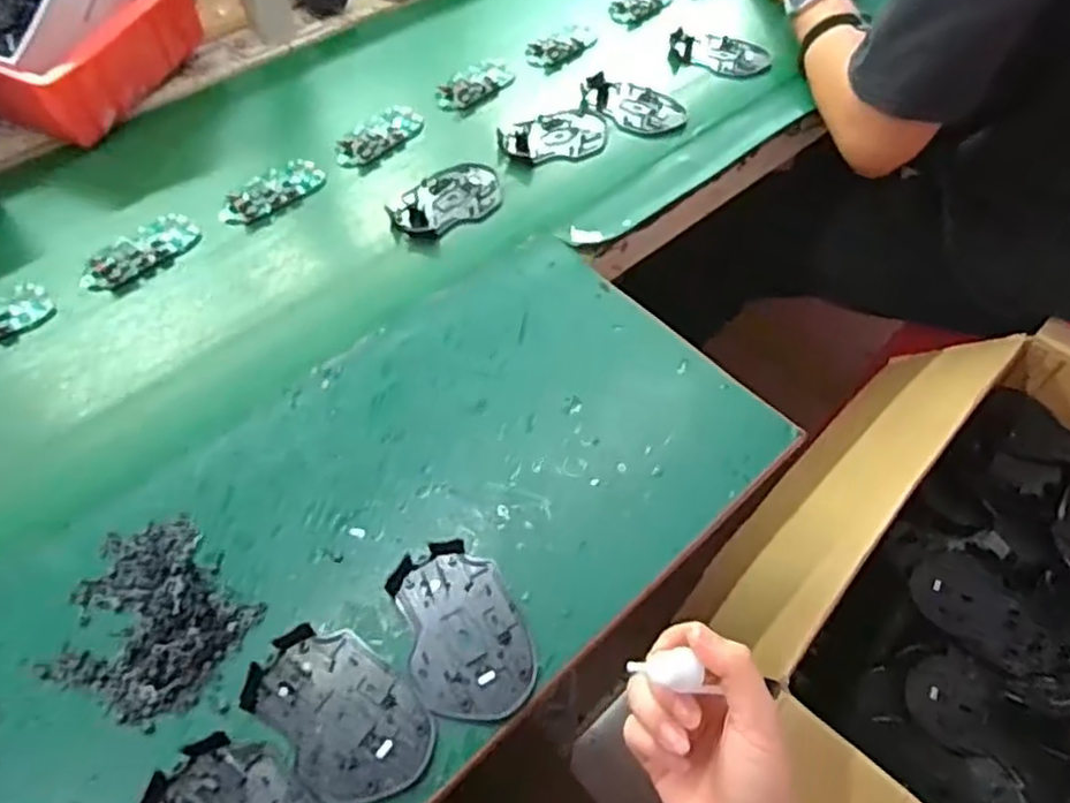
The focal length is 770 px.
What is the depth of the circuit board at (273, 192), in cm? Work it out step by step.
Opposite edges: (221, 218), (323, 170)
Real size ≈ 10.6 cm
Apparent size = √((323 − 221)² + (218 − 170)²) = 113 px
Distance from the camera = focal length × real size / apparent size = 770 × 10.6 / 113 = 72.2 cm
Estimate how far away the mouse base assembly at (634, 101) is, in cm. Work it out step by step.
Opposite edges: (581, 91), (686, 124)
Real size ≈ 11.9 cm
Apparent size = √((686 − 581)² + (124 − 91)²) = 110 px
Distance from the camera = focal length × real size / apparent size = 770 × 11.9 / 110 = 83.3 cm
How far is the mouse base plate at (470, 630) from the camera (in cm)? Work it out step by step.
Opposite edges: (437, 542), (489, 723)
Real size ≈ 12.1 cm
Apparent size = √((489 − 437)² + (723 − 542)²) = 188 px
Distance from the camera = focal length × real size / apparent size = 770 × 12.1 / 188 = 49.6 cm
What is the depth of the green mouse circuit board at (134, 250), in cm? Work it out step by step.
Opposite edges: (83, 286), (196, 224)
Real size ≈ 11.2 cm
Apparent size = √((196 − 83)² + (286 − 224)²) = 129 px
Distance from the camera = focal length × real size / apparent size = 770 × 11.2 / 129 = 66.9 cm
